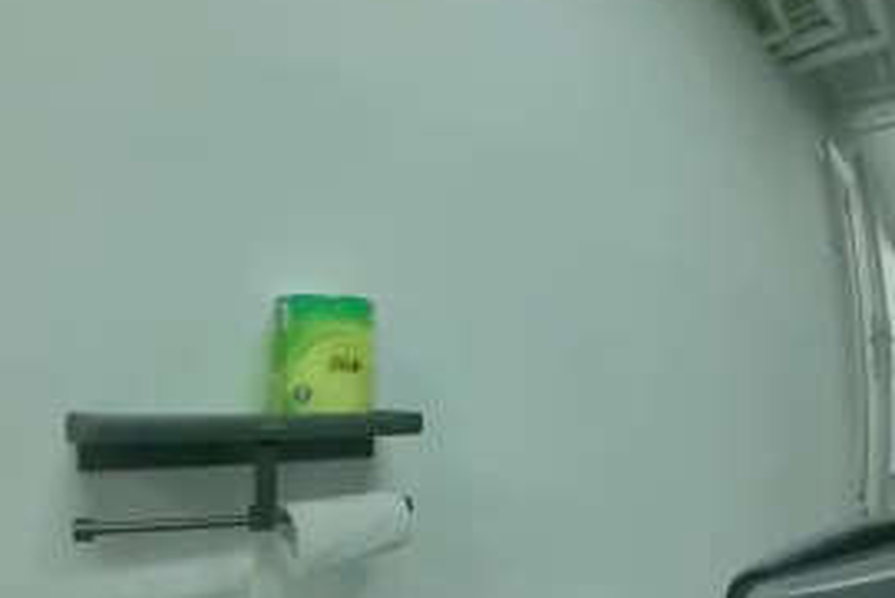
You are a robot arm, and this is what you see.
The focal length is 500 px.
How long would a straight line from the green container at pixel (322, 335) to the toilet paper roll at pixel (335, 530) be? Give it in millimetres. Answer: about 159 mm
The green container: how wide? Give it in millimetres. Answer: about 80 mm
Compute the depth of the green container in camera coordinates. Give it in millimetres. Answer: about 403 mm
